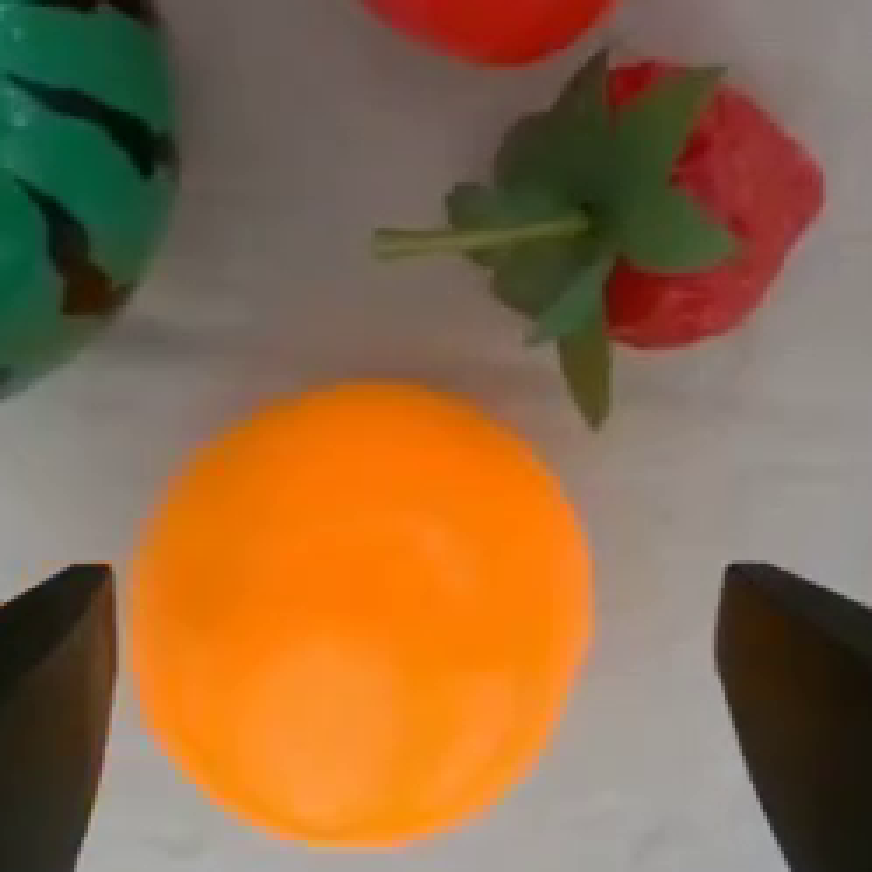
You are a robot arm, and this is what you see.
Which vertical edge of the picture, left or right, is furthest from the strawberry seen at (635,218)?
left

From the camera's view, does putting your hand on the left side of the strawberry seen at (635,218) and pushing move the strawberry seen at (635,218) toward the orange toy fruit seen at (362,565)?
no

Treated as a south-up map, would the orange toy fruit seen at (362,565) lie to the north of the strawberry seen at (635,218)?
yes

